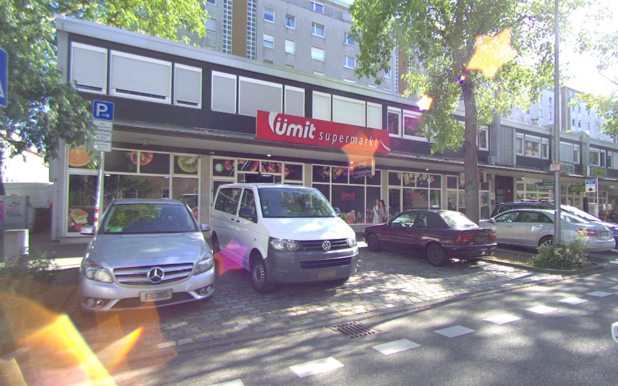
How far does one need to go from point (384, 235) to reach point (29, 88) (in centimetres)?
887

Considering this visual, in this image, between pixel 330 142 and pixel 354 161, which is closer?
pixel 330 142

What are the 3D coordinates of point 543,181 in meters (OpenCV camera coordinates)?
(16.45, -0.77, 22.64)

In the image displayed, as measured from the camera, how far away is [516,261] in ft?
30.2

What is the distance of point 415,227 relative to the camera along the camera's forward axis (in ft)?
29.7

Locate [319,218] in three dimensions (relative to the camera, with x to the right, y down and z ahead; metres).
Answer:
(0.21, 0.47, 6.17)

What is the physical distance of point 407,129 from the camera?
21.9 m

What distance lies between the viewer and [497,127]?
73.0ft

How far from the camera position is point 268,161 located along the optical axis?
14244 millimetres

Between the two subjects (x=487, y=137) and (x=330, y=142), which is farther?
(x=487, y=137)

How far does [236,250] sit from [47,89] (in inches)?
165

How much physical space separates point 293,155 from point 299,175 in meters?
0.98

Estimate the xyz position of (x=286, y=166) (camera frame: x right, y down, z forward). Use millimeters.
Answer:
(-993, -1136, 14632)

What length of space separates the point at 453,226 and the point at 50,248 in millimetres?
11730

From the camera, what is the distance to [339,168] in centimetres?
1599

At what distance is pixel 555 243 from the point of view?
858 centimetres

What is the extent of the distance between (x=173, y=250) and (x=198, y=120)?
9.21 m

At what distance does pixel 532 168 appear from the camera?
942 inches

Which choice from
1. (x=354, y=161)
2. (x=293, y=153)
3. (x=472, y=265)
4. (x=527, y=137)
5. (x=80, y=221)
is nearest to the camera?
(x=472, y=265)

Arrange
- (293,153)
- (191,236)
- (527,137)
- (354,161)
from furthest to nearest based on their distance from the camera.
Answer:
(527,137) > (354,161) > (293,153) > (191,236)

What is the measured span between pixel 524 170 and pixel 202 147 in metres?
18.7

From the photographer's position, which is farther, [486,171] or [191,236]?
[486,171]

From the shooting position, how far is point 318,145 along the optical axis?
1295cm
